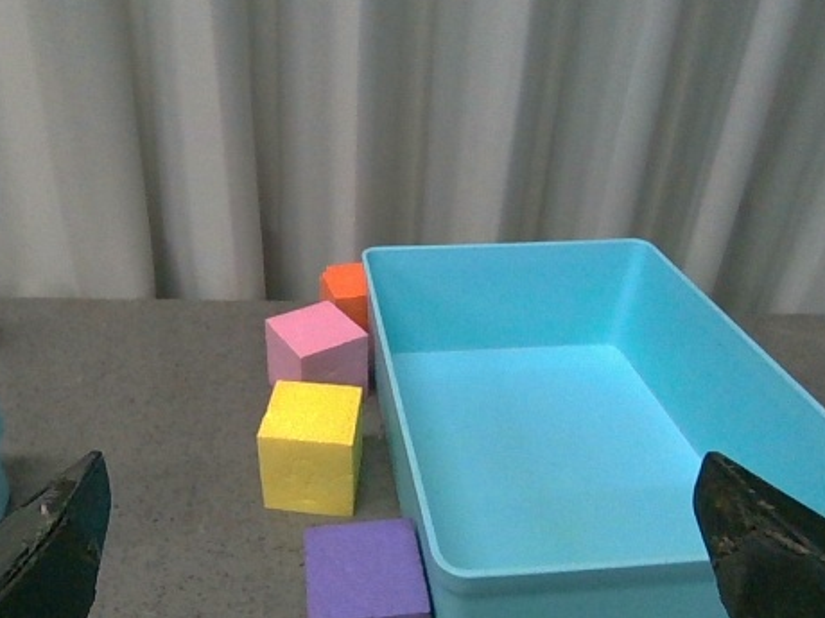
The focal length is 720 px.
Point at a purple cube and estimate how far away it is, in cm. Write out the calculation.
Position in the image: (370, 608)
Edges: (307, 612), (428, 600)
Size in the image = √((428 − 307)² + (612 − 600)²) = 122 px
Actual size ≈ 5.8 cm
Depth = focal length × actual size / size in the image = 720 × 5.8 / 122 = 34.2 cm
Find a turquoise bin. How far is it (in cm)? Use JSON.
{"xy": [562, 382], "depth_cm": 59.1}
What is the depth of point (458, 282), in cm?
60.7
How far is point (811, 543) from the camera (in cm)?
7.8
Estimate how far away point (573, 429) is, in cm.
54.0
